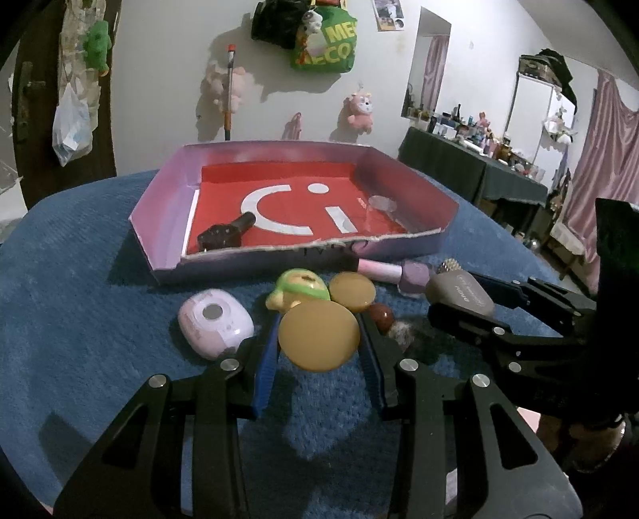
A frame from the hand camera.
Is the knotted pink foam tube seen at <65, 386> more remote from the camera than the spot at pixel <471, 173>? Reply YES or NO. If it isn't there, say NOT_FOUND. NOT_FOUND
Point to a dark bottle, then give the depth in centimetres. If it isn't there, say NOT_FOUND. <226, 234>, 21.1cm
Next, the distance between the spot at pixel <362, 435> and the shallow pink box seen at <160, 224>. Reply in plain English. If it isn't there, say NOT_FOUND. Best guess: 23.8cm.
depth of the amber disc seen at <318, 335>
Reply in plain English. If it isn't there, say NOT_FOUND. It's about 10.5cm away.
